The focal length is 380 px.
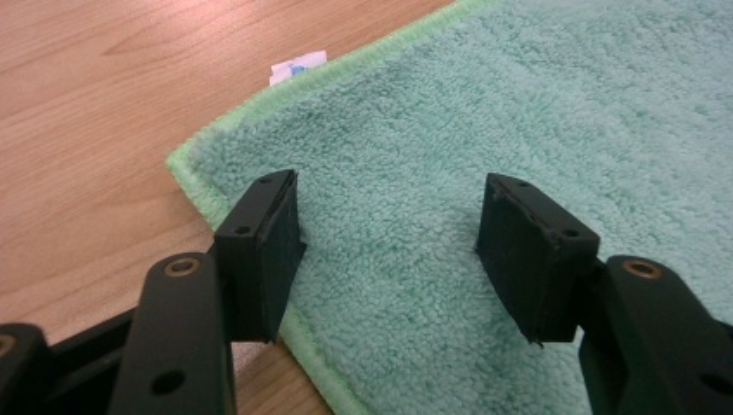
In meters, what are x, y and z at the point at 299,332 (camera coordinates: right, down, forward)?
(-0.015, 0.029, 0.085)

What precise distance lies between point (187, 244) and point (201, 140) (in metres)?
0.030

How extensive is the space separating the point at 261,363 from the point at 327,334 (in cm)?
2.3

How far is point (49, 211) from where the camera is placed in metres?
0.107

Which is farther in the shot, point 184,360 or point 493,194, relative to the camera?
point 493,194

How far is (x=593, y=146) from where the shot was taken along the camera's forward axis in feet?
0.366

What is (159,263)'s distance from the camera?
0.230ft

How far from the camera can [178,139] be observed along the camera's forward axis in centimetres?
11.9

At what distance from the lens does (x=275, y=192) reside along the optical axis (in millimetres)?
85

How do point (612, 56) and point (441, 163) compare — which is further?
point (612, 56)

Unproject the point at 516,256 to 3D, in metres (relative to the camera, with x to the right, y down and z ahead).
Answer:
(0.032, 0.011, 0.080)

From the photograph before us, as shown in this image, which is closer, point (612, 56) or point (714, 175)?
point (714, 175)

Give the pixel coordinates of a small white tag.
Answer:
(298, 66)

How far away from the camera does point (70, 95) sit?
4.83 inches

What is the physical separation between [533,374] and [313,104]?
8.8cm

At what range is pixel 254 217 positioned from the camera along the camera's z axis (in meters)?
0.075

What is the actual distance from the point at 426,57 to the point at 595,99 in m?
0.057

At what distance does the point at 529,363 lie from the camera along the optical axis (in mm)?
85
